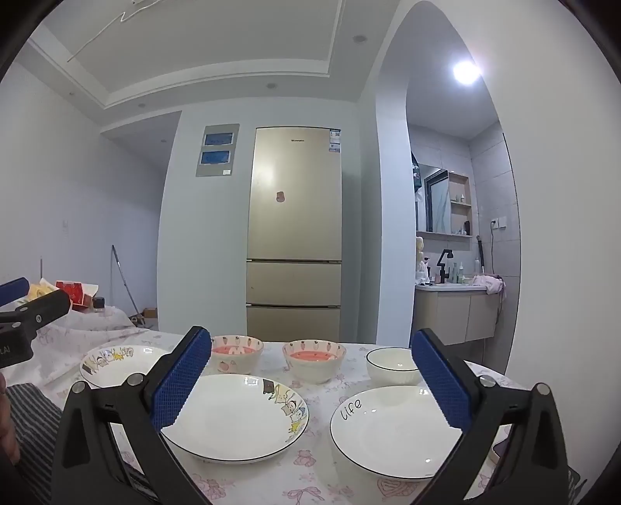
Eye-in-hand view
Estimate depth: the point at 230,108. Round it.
around 177cm
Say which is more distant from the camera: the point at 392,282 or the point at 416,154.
the point at 416,154
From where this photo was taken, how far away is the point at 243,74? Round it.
around 147cm
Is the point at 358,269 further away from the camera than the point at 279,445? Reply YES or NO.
YES
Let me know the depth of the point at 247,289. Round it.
around 126cm
